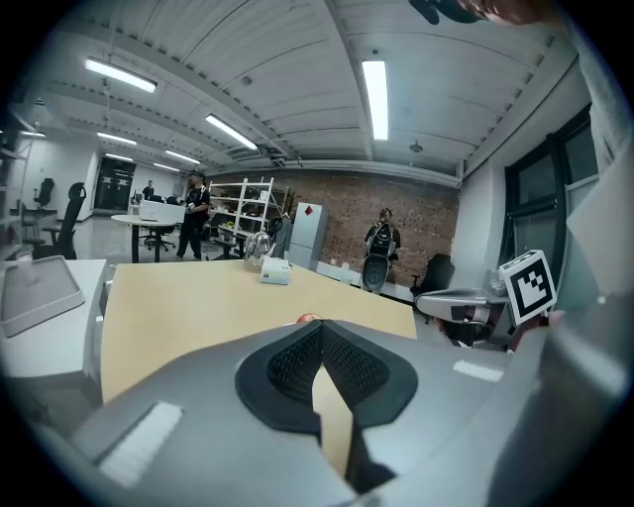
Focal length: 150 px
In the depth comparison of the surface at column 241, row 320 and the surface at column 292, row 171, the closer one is the surface at column 241, row 320.
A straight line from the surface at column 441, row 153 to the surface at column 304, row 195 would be 2.94 m long.
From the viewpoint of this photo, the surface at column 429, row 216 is 2.54 m away.
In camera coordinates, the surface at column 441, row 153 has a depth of 1.85 m.
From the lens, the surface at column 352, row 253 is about 3.15 m away.
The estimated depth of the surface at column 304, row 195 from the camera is 3.47 m.
